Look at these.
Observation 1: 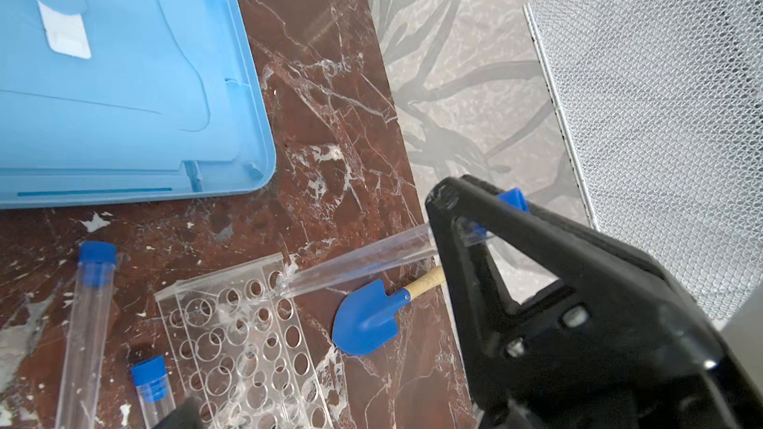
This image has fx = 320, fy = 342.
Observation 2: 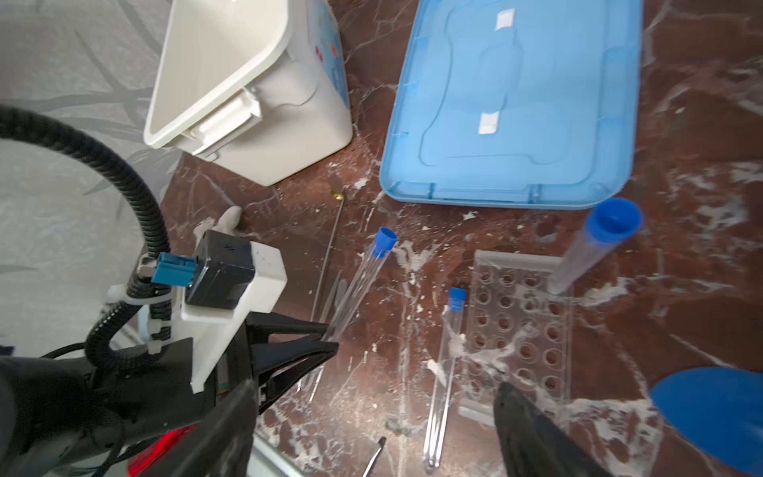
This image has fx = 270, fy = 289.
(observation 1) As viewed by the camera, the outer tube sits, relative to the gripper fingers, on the left.
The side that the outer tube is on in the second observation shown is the right.
